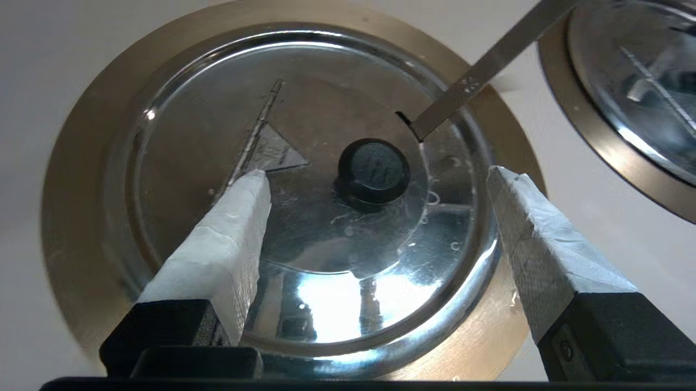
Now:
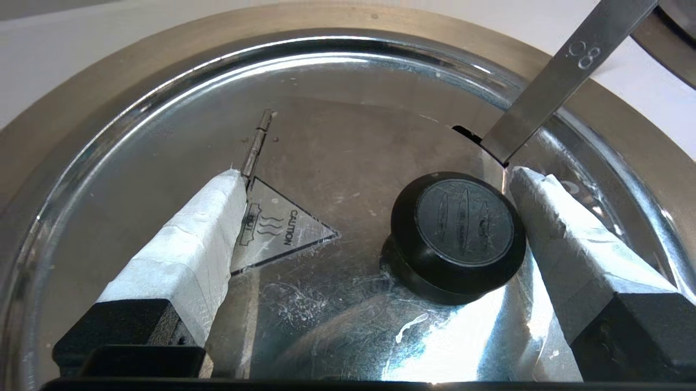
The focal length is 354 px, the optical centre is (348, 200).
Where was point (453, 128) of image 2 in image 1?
[396, 112]
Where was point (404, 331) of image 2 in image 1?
[336, 219]
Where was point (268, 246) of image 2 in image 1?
[269, 163]
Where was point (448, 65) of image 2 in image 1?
[402, 66]
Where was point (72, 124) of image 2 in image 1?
[154, 66]
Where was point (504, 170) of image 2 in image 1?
[420, 145]
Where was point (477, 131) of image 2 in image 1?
[410, 116]
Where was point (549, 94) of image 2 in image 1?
[450, 103]
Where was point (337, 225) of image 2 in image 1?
[310, 159]
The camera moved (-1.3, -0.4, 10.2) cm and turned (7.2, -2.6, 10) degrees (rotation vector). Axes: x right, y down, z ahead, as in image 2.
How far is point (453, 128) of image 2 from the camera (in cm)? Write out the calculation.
Same point in image 1: (396, 112)
Lens distortion: small
Corrected for the turn = (396, 112) rotated by (-7.2, 2.6, -10) degrees = (399, 149)
Disparity in x = 399 - 453 = -54 px
Pixels from centre = 399 - 348 = 51 px
Depth = (focal length * move right - pixels from centre * move ahead) / disparity = (354 * (-1.3) - 51 * 10.2) / (-54) = (-460.2 - 520.2) / (-54) = -980.4 / (-54) = 18.2 cm
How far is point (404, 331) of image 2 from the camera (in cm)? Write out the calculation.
Same point in image 1: (336, 219)
Lens distortion: small
Corrected for the turn = (336, 219) rotated by (-7.2, 2.6, -10) degrees = (359, 264)
Disparity in y = 264 - 331 = -67 px
Pixels from centre = 264 - 200 = 64 px
Depth = (focal length * move down - pixels from centre * move ahead) / disparity = (354 * (-0.4) - 64 * 10.2) / (-67) = (-141.6 - 652.8) / (-67) = -794.4 / (-67) = 11.9 cm
